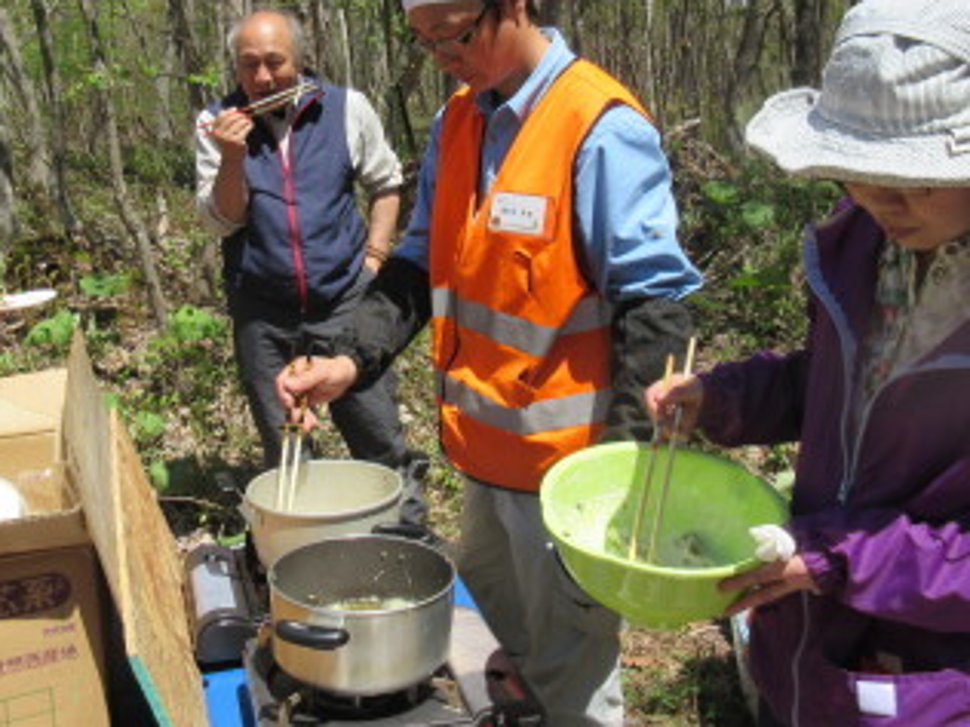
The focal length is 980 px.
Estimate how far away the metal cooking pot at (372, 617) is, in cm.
141.9
